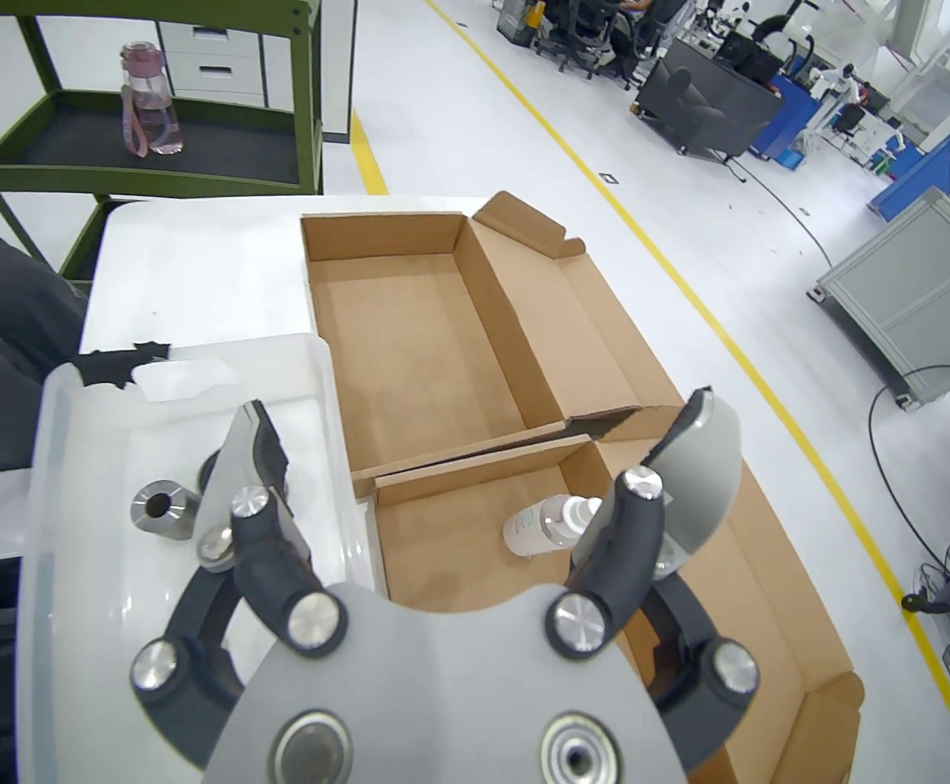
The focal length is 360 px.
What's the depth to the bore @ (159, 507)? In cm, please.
From where the picture was taken, the bore @ (159, 507) is about 26.1 centimetres away.
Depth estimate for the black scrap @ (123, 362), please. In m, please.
The estimated depth of the black scrap @ (123, 362) from the camera is 0.256 metres.
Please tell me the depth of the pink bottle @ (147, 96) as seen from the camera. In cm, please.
From the lens, the pink bottle @ (147, 96) is about 70.3 centimetres away.
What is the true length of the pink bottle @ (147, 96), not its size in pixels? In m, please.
A ruler laid along the pink bottle @ (147, 96) would read about 0.221 metres.
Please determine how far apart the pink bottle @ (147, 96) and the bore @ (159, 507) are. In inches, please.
Measured point to point, the pink bottle @ (147, 96) and the bore @ (159, 507) are 37.4 inches apart.
